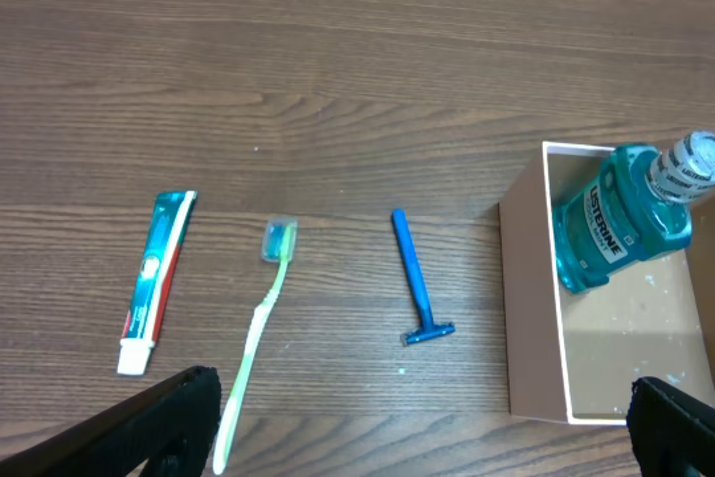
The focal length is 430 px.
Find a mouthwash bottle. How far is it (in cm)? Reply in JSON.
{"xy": [622, 224], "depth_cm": 26.6}
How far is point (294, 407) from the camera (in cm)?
31.5
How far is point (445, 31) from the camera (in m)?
0.460
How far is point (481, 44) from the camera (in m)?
0.460
